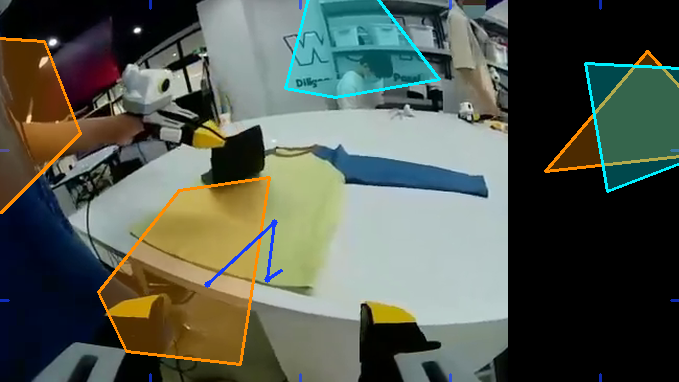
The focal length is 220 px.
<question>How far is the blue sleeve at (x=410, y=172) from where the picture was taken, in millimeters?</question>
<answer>361</answer>
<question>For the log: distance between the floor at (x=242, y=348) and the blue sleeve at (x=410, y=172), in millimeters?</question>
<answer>962</answer>
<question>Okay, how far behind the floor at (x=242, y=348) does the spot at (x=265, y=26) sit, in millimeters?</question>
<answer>1541</answer>
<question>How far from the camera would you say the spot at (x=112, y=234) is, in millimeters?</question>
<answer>418</answer>
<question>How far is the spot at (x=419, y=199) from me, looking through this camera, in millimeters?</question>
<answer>288</answer>
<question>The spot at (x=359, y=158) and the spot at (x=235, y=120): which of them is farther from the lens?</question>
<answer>spot at (x=235, y=120)</answer>
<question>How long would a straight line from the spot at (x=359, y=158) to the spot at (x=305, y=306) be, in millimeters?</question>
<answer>384</answer>
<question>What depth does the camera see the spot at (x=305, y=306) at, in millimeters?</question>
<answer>191</answer>
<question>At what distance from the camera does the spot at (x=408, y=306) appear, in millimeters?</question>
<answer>151</answer>
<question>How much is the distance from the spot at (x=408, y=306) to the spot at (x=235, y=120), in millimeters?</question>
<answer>3047</answer>
